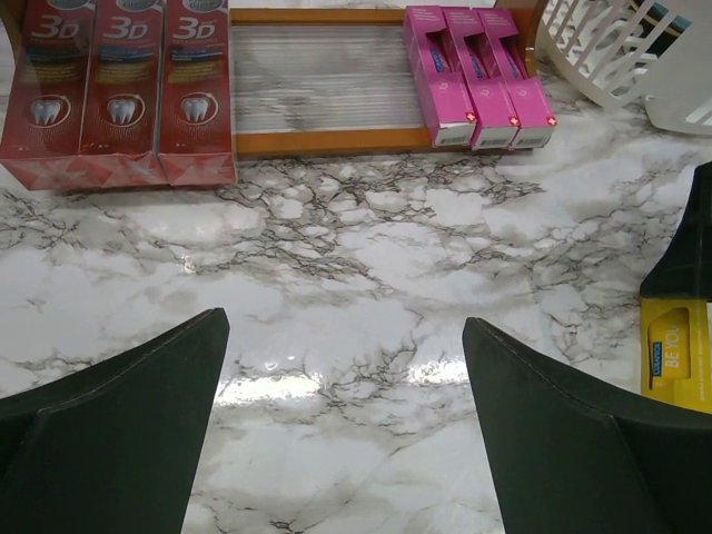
Suppose a half-photo thumbnail must exclude the part of the magenta-pink toothpaste carton @ <537, 122>. Which half, left or right, should it show?
Left.

If you covered the right half of this photo with your hand, would most of the magenta-pink toothpaste carton @ <537, 122> still be visible?
No.

